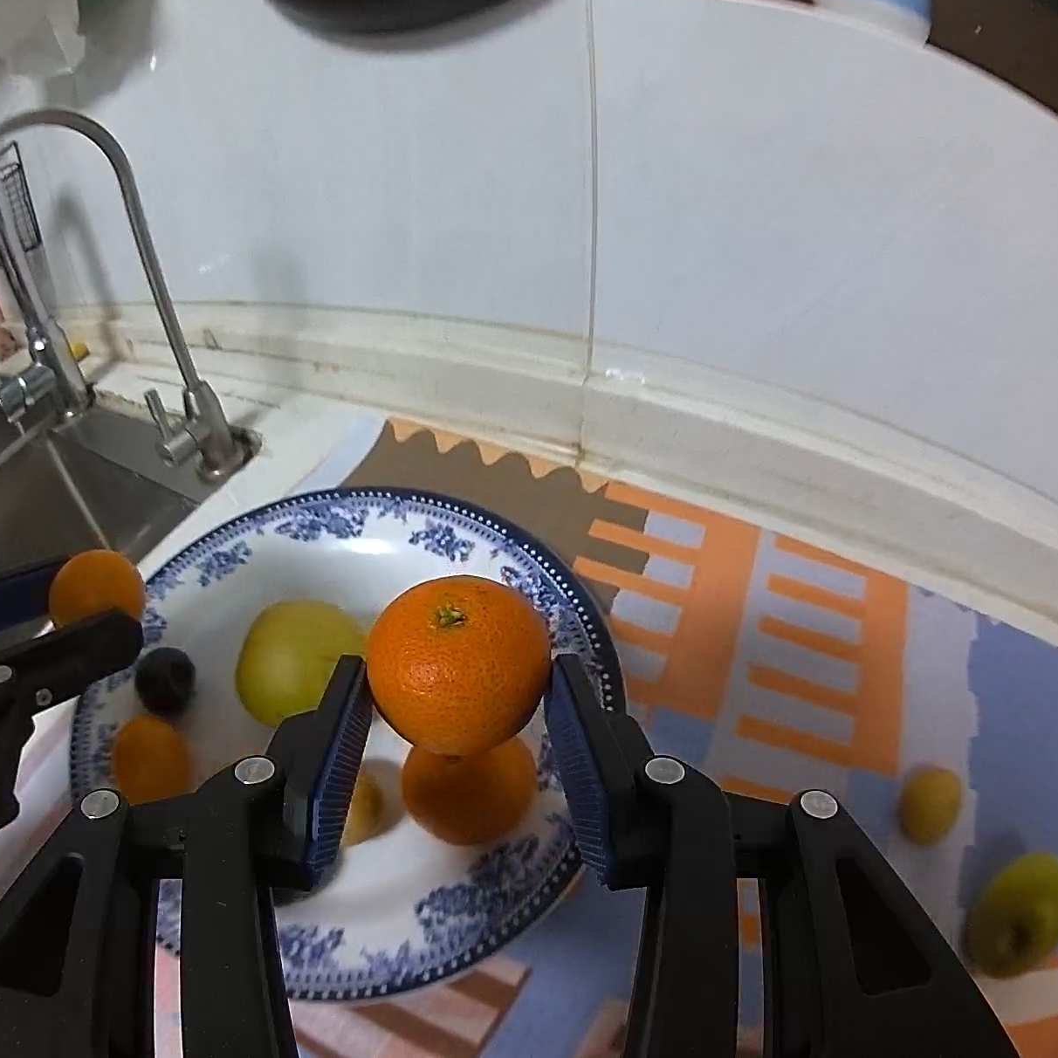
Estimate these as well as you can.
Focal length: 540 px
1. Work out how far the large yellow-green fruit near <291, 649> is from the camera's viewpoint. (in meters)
around 0.157 meters
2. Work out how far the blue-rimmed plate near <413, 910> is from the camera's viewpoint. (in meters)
around 0.128 meters
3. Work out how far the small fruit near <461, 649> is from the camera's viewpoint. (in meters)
around 0.100 meters
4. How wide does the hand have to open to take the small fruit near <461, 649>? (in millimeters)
around 37 millimeters
